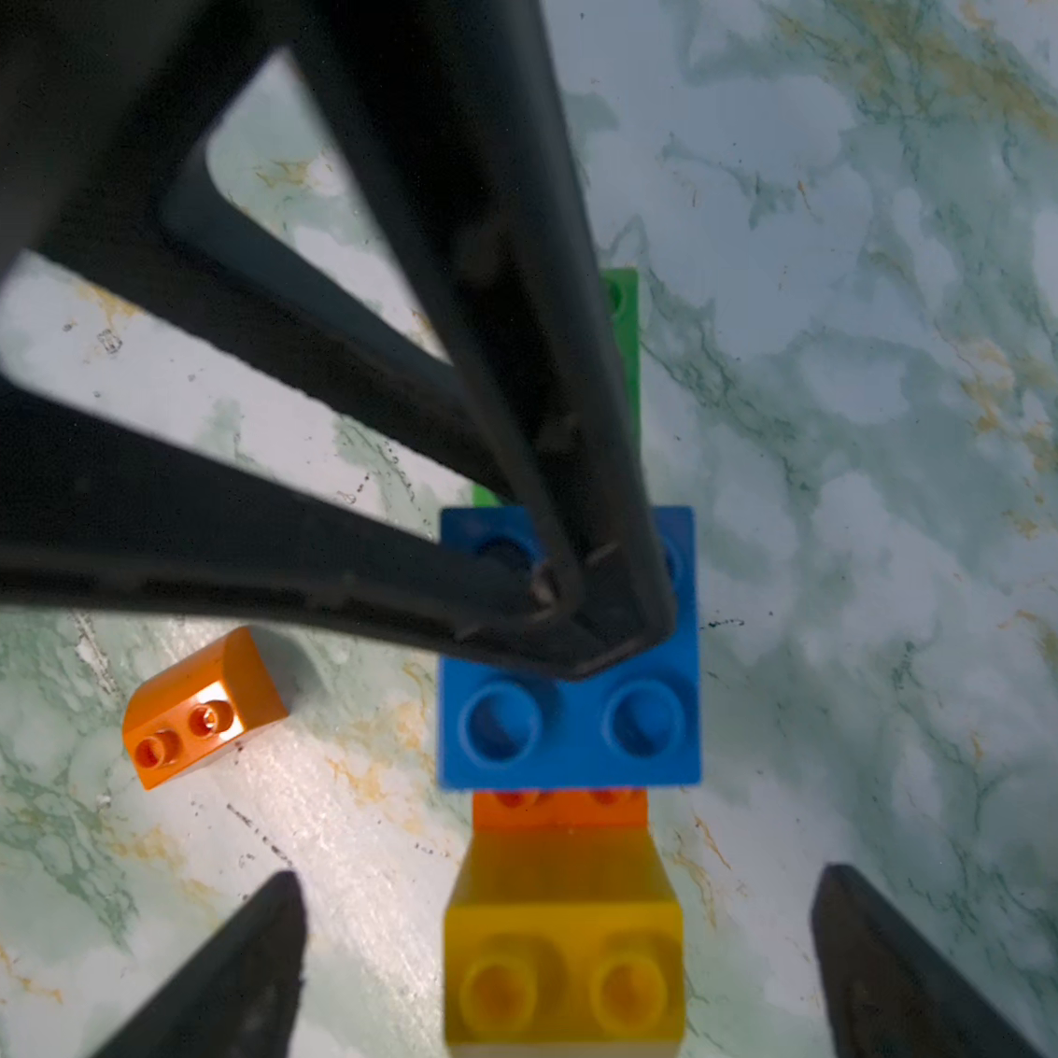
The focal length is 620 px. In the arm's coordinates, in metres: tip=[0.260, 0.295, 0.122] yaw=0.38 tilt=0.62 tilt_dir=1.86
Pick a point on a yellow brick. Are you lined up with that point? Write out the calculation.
Yellow brick: pixel (562, 968)
Going straight down, the gripper lands at: (547, 905)
Offset right in the picture ≈ 0.000 m
Offset up in the picture ≈ 0.000 m
Picture right, in the arm's axes = (cos(yaw), sin(yaw)) = (cos(0.38), sin(0.38)) = (0.929, 0.371)
Picture up, in the arm's axes = (-sin(yaw), cos(yaw)) = (-0.371, 0.929)
Move = offset right × picture right + offset up × picture up = 0.000 × (0.929, 0.371) + 0.000 × (-0.371, 0.929) = (0.000, 0.000) m
Target = tip + move = (0.260, 0.295) + (0.000, 0.000) = (0.260, 0.295) m
Length of the move = √(0.000² + 0.000²) = 0.000 m
Lined up (within 0.02 m)? 0.000 < 0.02, so yes
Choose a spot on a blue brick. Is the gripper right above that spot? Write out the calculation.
Blue brick: pixel (567, 721)
Going straight down, the gripper lands at: (547, 905)
Offset right in the picture ≈ -0.001 m
Offset up in the picture ≈ 0.028 m
Picture right, in the arm's axes = (cos(yaw), sin(yaw)) = (cos(0.38), sin(0.38)) = (0.929, 0.371)
Picture up, in the arm's axes = (-sin(yaw), cos(yaw)) = (-0.371, 0.929)
Move = offset right × picture right + offset up × picture up = -0.001 × (0.929, 0.371) + 0.028 × (-0.371, 0.929) = (-0.011, 0.026) m
Target = tip + move = (0.260, 0.295) + (-0.011, 0.026) = (0.249, 0.321) m
Length of the move = √((-0.011)² + 0.026²) = 0.028 m
Lined up (within 0.02 m)? 0.028 ≥ 0.02, so no
